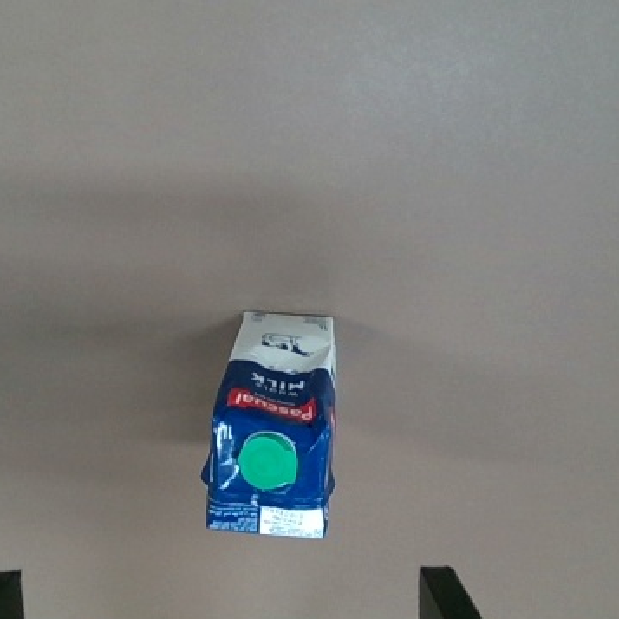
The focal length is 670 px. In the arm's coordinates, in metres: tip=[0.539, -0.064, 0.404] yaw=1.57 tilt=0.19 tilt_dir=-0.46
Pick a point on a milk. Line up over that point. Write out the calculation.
Milk: at (271, 429)
Where the gripper would land: (289, 267)
Offset right in the picture ≈ -0.003 m
Offset up in the picture ≈ -0.059 m
Picture right, in the arm's axes = (cos(yaw), sin(yaw)) = (cos(1.57), sin(1.57)) = (0.001, 1.000)
Picture up, in the arm's axes = (-sin(yaw), cos(yaw)) = (-1.000, 0.001)
Move = offset right × picture right + offset up × picture up = -0.003 × (0.001, 1.000) + (-0.059) × (-1.000, 0.001) = (0.059, -0.003) m
Target = tip + move = (0.539, -0.064) + (0.059, -0.003) = (0.598, -0.067) m
Length of the move = √(0.059² + (-0.003)²) = 0.059 m
Lined up to begin with (within 0.02 m)? 0.059 ≥ 0.02, so no
